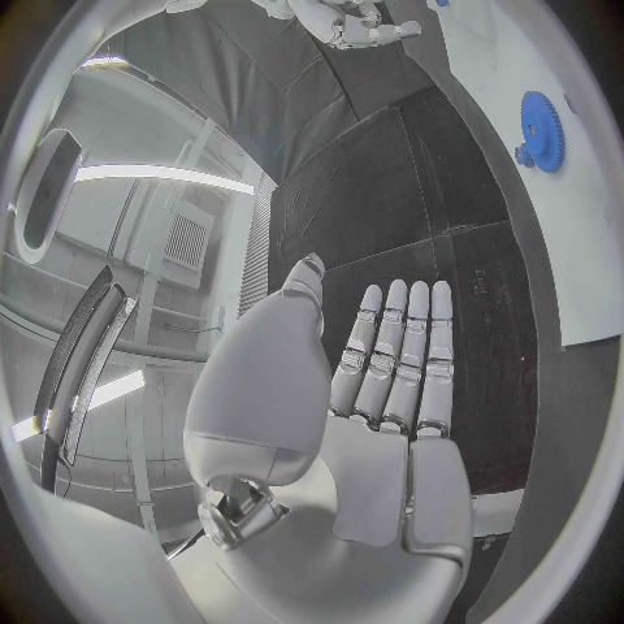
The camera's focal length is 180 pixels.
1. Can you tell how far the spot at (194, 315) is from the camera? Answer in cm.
approx. 181.1 cm
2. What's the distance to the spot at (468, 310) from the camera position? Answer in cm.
approx. 50.1 cm
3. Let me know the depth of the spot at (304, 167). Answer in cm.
approx. 125.0 cm
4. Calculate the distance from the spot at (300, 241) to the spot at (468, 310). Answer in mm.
approx. 1012 mm
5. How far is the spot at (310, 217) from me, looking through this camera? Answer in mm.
approx. 1132 mm
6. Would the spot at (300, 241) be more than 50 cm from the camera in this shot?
yes
